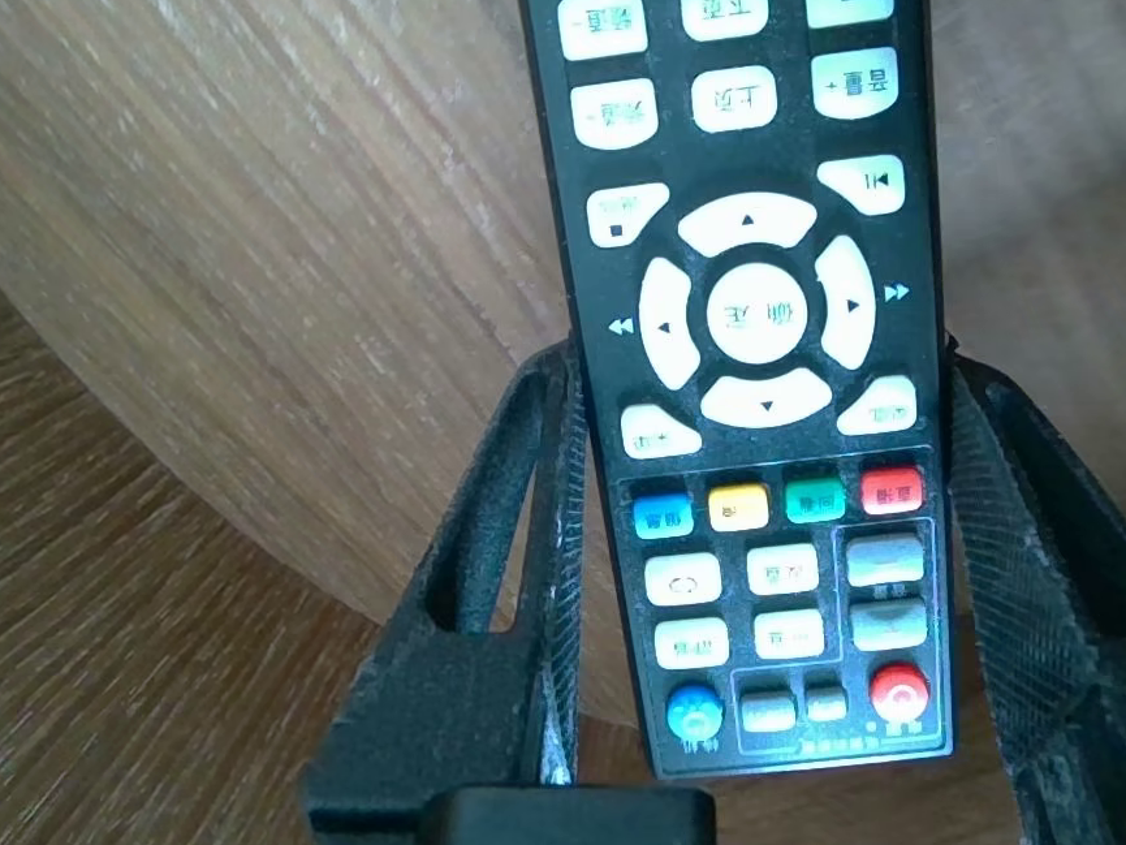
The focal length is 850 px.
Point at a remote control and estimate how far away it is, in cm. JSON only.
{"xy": [727, 41], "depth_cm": 10.1}
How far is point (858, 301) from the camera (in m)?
0.11
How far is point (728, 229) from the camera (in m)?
0.11
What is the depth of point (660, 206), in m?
0.11
